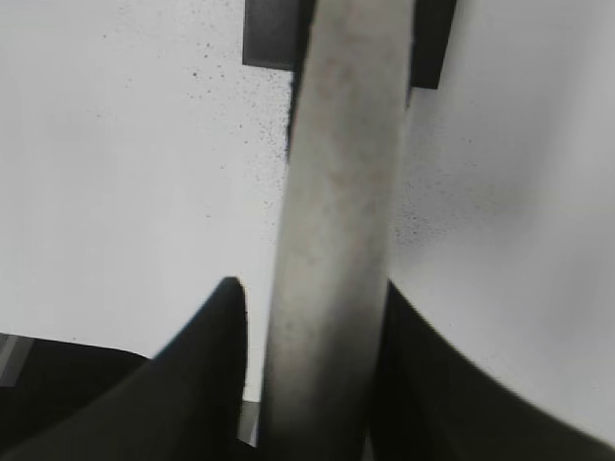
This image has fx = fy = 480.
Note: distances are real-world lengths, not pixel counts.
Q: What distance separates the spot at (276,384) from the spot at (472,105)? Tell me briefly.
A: Straight line: 6.0 in.
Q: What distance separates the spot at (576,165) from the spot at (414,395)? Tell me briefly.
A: Straight line: 6.8 in.
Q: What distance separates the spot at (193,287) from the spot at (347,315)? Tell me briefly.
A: Straight line: 6.9 in.
